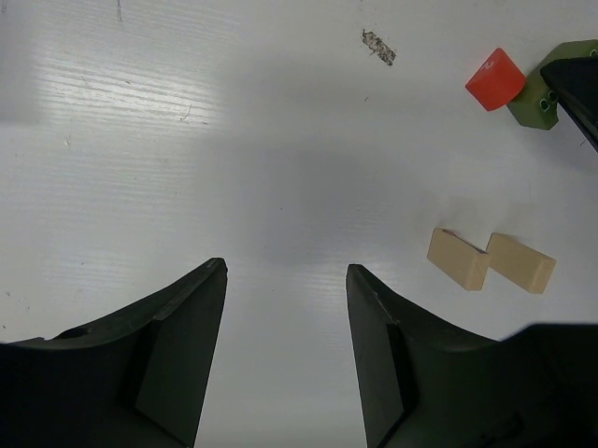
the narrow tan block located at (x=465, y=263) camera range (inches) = 10.8
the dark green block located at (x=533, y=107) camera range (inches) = 10.5
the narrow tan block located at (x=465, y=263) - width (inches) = 1.2
